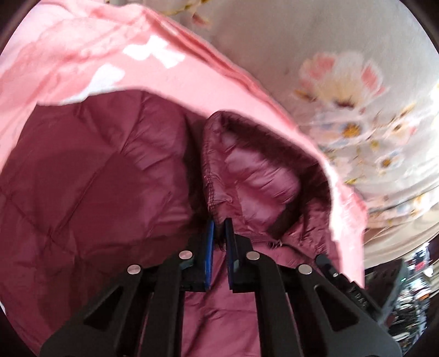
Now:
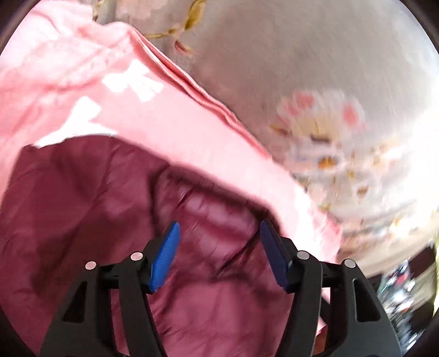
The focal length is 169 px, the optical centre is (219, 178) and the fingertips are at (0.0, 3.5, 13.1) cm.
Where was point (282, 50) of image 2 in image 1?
[298, 15]
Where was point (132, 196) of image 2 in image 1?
[166, 145]
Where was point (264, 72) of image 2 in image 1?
[283, 36]
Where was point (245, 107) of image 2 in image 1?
[268, 73]
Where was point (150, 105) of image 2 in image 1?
[174, 71]
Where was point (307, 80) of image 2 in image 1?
[325, 43]
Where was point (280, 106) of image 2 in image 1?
[302, 70]
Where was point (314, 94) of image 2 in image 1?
[333, 56]
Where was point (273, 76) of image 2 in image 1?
[292, 40]
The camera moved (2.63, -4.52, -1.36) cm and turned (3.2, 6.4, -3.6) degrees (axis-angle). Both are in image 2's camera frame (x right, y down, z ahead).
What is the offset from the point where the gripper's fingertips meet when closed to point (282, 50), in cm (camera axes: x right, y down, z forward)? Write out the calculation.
Same point in image 1: (298, 15)
Lens distortion: too large to triangulate
Estimated depth ≈ 18.9 cm
Right of the camera ≈ 9.6 cm
Down from the camera ≈ -19.5 cm
From the fingertips = (right, down, depth) − fingertips = (9.6, -19.5, 18.9) − (0.0, 3.5, 13.1) = (9.6, -23.0, 5.8) cm
Between the fingers? no
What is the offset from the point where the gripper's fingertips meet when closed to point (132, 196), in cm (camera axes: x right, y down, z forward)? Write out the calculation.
Same point in image 1: (166, 145)
Lens distortion: too large to triangulate
Estimated depth ≈ 16.9 cm
Right of the camera ≈ -9.6 cm
Down from the camera ≈ 2.0 cm
From the fingertips = (right, down, depth) − fingertips = (-9.6, 2.0, 16.9) − (0.0, 3.5, 13.1) = (-9.6, -1.5, 3.8) cm
Between the fingers? no
